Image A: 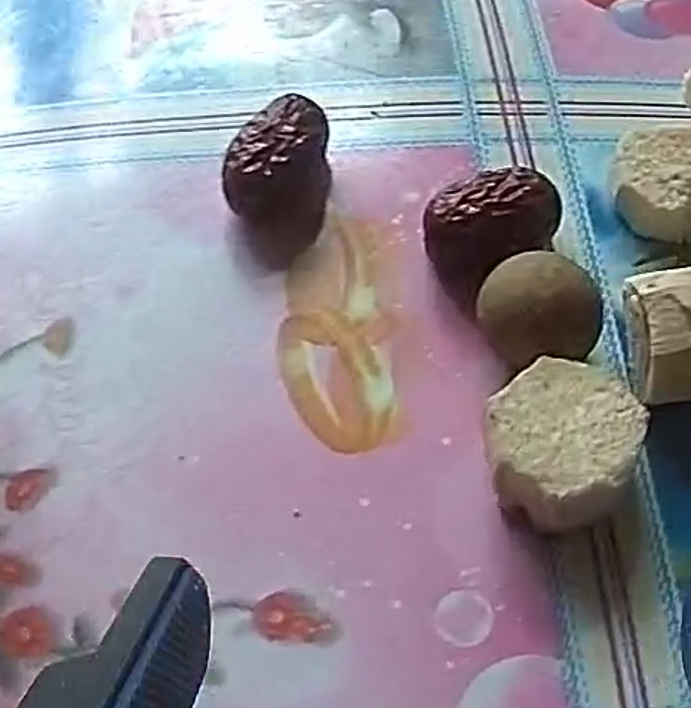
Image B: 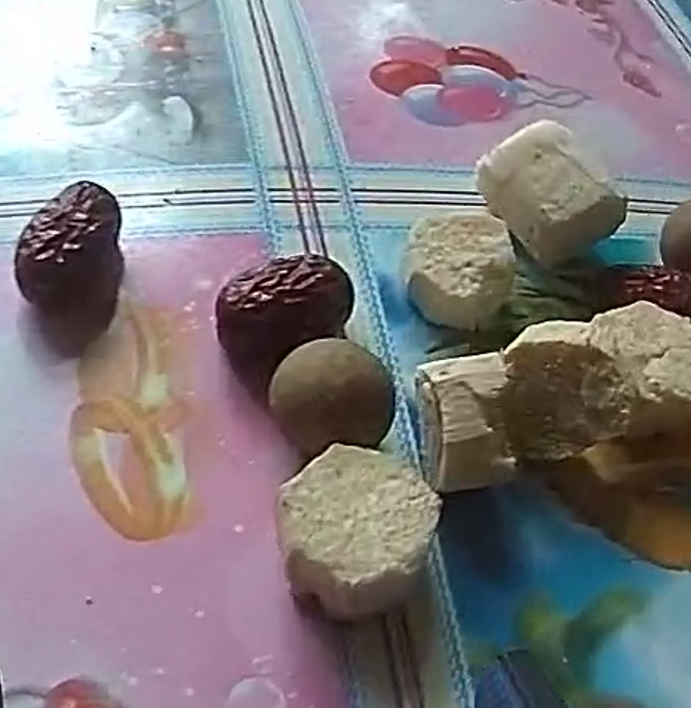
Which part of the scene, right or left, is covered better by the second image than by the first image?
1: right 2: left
1
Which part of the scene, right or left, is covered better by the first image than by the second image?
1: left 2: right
1
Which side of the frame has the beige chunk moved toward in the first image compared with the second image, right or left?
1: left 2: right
2
